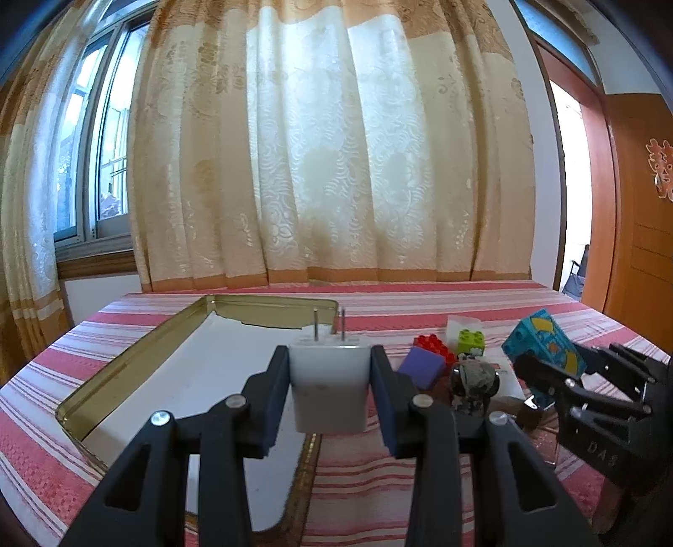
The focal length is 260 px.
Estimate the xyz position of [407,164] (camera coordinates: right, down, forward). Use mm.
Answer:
(172, -270, 496)

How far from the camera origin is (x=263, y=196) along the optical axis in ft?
1.578

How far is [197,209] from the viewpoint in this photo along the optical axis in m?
0.482

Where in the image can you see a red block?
(433, 344)

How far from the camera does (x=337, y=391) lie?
0.354ft

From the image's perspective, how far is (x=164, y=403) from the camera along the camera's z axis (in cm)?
18.9

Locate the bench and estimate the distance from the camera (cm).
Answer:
[357, 484], 13.5 cm

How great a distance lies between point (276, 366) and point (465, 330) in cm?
25.0

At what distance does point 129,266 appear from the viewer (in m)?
0.549

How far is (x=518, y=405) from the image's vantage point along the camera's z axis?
0.161m

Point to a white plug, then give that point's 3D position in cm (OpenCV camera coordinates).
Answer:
[329, 381], at (0.0, 4.1, 10.8)

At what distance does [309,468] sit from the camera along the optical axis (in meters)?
0.120

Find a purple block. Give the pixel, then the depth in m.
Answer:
(422, 367), 0.231 m

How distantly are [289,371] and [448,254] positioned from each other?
1.918 feet

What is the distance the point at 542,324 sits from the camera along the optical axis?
0.135 metres

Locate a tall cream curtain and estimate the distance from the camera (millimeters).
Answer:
(336, 147), 472 millimeters

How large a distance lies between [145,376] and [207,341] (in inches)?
4.01

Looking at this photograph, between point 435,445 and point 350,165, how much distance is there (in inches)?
20.21

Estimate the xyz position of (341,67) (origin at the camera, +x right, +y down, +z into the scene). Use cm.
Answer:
(2.7, -47.8, 40.3)

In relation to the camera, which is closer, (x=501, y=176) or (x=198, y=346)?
(x=198, y=346)

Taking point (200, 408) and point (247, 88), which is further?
point (247, 88)

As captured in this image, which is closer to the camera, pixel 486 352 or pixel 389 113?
pixel 486 352

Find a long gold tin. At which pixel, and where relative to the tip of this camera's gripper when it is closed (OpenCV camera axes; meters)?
[130, 361], offset (-0.199, 0.039, 0.062)
